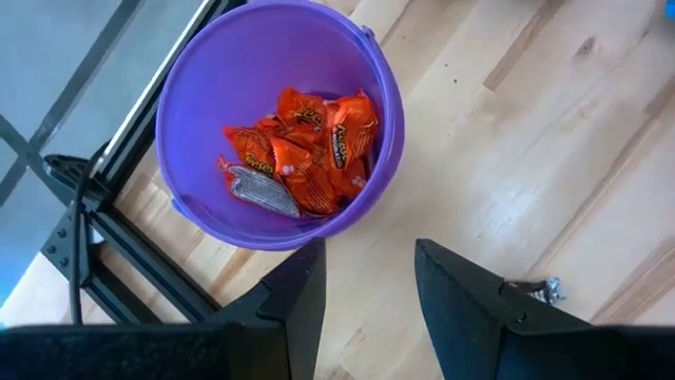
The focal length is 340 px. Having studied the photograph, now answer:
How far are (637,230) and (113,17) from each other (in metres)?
1.869

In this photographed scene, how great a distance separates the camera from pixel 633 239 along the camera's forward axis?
256mm

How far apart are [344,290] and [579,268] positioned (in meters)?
0.188

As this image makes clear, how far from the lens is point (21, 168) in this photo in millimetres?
1525

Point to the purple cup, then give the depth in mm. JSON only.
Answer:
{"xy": [216, 79], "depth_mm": 235}

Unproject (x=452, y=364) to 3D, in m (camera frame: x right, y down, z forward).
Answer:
(0.026, 0.040, 0.079)

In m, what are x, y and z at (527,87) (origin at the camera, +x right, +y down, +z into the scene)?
(0.152, -0.086, 0.275)

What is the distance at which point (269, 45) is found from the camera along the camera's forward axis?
0.767 feet

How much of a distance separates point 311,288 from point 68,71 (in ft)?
6.355

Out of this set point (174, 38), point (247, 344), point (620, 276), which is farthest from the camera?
point (174, 38)

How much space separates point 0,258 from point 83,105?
2.623 ft

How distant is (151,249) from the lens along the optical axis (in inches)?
12.96

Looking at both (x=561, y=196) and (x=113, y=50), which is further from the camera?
(x=113, y=50)

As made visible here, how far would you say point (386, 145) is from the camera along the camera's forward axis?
0.180 metres

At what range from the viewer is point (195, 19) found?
1.060 ft

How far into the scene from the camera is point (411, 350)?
0.286 meters

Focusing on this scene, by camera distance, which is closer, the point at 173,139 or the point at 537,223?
the point at 173,139

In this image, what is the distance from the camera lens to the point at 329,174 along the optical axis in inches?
10.15
